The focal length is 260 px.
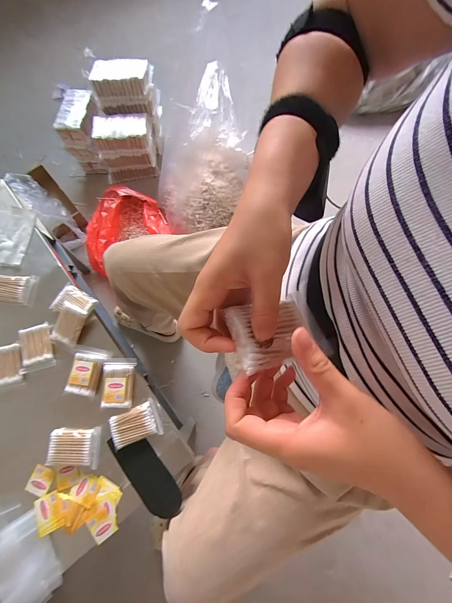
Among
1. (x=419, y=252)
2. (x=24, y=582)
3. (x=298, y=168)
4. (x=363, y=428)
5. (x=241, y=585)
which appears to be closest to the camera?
(x=419, y=252)

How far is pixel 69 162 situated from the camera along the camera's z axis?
112.2 cm

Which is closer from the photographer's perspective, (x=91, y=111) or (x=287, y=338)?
(x=287, y=338)

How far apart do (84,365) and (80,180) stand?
3.288 feet

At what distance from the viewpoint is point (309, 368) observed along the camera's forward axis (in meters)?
0.183

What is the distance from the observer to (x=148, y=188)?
1218 mm

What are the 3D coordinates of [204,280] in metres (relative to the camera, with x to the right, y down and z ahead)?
(-0.017, -0.017, 0.200)

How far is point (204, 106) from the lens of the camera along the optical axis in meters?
0.778

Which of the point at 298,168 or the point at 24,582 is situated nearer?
the point at 298,168

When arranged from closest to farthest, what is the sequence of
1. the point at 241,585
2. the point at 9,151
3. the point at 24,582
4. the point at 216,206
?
the point at 241,585, the point at 24,582, the point at 216,206, the point at 9,151

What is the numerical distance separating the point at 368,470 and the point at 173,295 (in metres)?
0.391

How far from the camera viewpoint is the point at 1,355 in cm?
47.0

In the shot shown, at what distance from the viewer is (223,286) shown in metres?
0.200

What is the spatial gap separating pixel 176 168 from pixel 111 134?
265 mm

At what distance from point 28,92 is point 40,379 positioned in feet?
4.853

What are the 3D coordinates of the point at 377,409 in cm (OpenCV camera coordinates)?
(9.8, 7.0, 17.7)

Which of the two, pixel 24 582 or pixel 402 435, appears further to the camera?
pixel 24 582

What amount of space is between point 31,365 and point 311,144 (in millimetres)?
568

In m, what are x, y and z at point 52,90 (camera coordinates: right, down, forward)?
(-0.850, -1.028, 1.216)

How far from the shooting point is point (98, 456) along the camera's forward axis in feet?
1.444

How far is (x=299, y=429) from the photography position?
181 mm

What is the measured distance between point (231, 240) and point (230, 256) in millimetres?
12

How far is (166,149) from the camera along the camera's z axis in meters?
0.912
